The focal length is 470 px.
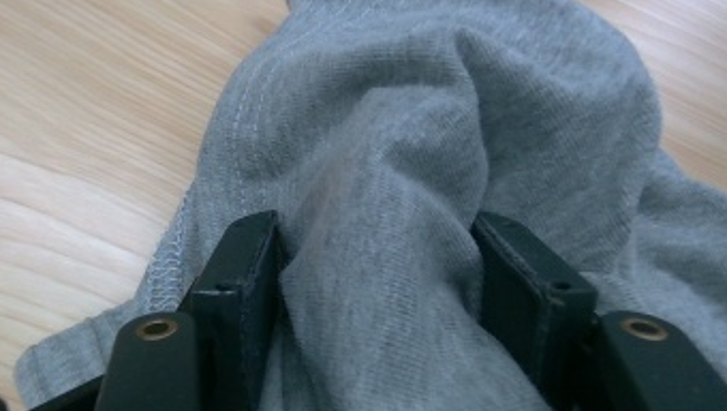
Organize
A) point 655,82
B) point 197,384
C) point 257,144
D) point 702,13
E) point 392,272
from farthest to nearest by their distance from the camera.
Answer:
point 702,13 → point 655,82 → point 257,144 → point 392,272 → point 197,384

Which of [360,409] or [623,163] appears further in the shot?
[623,163]

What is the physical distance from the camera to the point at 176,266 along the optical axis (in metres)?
0.10

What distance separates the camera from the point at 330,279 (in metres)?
0.08

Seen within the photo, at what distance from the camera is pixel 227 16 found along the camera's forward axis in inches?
7.16

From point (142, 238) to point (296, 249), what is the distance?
0.206 ft

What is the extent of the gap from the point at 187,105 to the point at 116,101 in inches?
0.90

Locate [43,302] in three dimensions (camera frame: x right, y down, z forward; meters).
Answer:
(-0.086, 0.026, 0.118)

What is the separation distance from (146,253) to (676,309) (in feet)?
0.51

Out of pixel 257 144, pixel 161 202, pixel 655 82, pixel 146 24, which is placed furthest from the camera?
pixel 655 82

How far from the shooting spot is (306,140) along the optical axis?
0.10 meters

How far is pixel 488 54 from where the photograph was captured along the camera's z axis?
102 millimetres

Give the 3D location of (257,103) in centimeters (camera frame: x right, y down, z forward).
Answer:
(-2.4, -2.3, 10.5)

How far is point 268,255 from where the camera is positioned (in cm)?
8.7

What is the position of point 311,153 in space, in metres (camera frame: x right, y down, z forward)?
(-0.012, -0.012, 0.106)

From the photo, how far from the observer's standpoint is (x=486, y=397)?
7.4 centimetres

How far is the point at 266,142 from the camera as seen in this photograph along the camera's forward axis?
10.5cm

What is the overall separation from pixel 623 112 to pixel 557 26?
0.03 meters

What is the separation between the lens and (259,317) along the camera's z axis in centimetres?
8.0

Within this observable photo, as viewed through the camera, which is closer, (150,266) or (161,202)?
(150,266)

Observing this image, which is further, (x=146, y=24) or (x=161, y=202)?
(x=146, y=24)

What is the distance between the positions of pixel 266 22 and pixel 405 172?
0.13m

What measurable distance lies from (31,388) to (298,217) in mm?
62
